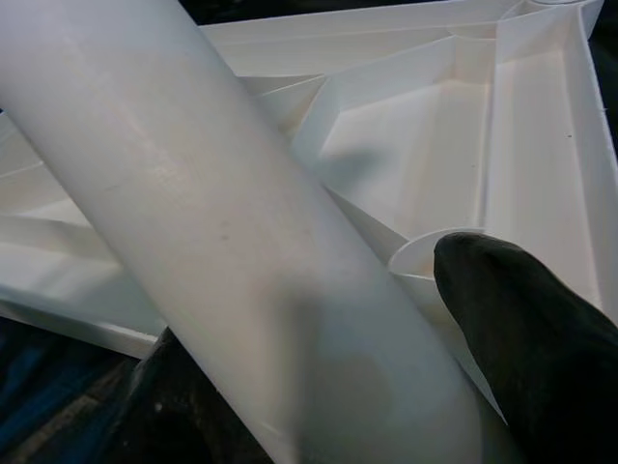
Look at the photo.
Operator: What distance separates the surface at [129, 100] from the camera? Write numbers in words.
Robot: Sixty-one millimetres.
Operator: Roughly how far is the surface at [129, 100] from the surface at [95, 26] in the actual scene? Write numbers in words.
Robot: Twelve millimetres.
Operator: Range to the surface at [274, 141]? Write numbers in words.
Robot: Seventy millimetres.
Operator: Report the depth value at the surface at [491, 308]. Write numbers in words.
Robot: Seventy-one millimetres.
Operator: Depth to the surface at [163, 129], please. Write numbers in words.
Robot: Sixty-one millimetres.
